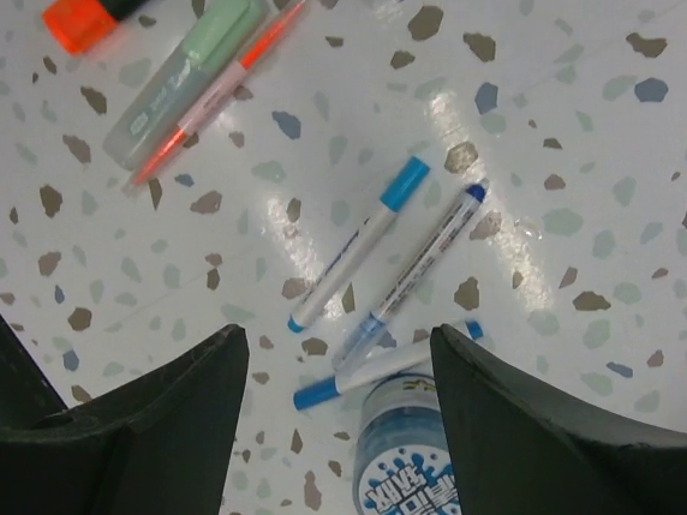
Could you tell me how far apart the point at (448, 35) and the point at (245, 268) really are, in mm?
170 mm
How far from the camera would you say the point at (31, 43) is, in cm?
27.2 cm
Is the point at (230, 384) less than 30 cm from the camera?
Yep
